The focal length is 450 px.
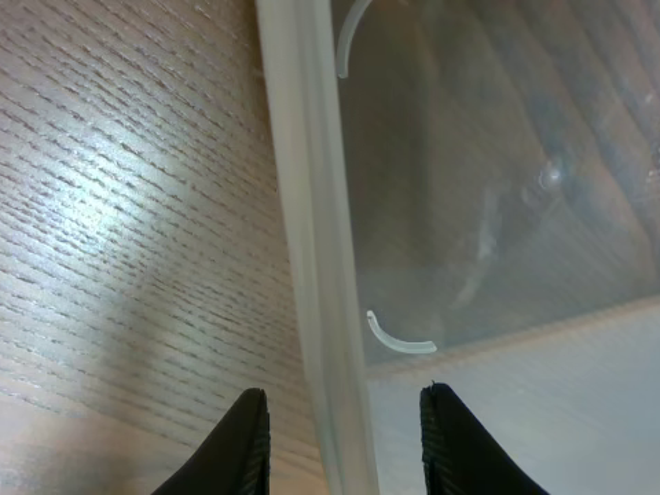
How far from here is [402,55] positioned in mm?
133

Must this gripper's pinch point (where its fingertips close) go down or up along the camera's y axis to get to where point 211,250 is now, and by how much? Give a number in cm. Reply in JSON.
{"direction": "up", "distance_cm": 3.3}

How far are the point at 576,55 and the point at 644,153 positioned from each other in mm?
55

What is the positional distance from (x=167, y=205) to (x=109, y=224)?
0.019 metres

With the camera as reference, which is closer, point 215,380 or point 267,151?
point 267,151

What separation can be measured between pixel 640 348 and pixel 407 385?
13.4 centimetres

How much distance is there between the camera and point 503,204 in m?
0.166

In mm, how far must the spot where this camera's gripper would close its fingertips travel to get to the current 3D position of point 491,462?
38

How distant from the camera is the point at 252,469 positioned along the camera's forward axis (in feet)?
0.250

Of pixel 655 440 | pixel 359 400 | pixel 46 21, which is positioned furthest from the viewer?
pixel 655 440

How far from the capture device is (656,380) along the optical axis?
0.246 meters

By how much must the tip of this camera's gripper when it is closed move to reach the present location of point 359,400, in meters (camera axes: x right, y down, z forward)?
(0.007, 0.037, 0.110)

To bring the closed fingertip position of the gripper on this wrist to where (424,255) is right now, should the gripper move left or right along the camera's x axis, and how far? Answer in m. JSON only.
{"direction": "right", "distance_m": 0.030}

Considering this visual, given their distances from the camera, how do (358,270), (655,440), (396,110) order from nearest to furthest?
(396,110)
(358,270)
(655,440)

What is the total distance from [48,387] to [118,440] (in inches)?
1.51

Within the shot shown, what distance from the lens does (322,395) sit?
0.200 meters

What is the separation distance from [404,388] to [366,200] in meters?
0.100

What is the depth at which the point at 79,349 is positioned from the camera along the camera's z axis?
0.166 metres

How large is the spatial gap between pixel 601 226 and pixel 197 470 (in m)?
0.182

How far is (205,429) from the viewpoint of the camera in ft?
0.648

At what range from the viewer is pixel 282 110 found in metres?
0.136

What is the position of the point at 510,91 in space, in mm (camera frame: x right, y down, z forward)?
(60, -52, 144)

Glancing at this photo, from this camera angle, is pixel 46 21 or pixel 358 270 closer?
pixel 46 21

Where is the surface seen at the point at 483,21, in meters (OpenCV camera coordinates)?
(0.047, -0.069, 0.132)

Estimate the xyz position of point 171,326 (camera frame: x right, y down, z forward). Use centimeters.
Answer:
(-5.8, 2.9, 16.8)

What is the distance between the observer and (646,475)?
1.001 feet

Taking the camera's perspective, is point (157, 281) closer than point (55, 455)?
Yes
